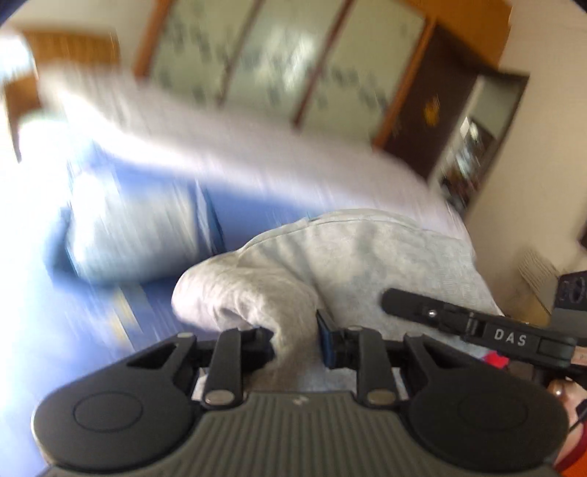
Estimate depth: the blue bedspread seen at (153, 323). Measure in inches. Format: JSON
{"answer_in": 14.0}
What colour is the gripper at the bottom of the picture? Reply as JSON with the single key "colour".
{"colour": "black"}
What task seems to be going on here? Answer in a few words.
handling a piece of laundry
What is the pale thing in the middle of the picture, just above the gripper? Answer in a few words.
a crumpled piece of cloth
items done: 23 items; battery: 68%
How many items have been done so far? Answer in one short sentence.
So far, 23 items have been done.
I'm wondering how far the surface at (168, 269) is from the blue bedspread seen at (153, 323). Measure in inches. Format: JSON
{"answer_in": 3.7}
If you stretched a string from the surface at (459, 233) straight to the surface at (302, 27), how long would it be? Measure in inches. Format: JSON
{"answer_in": 73.9}
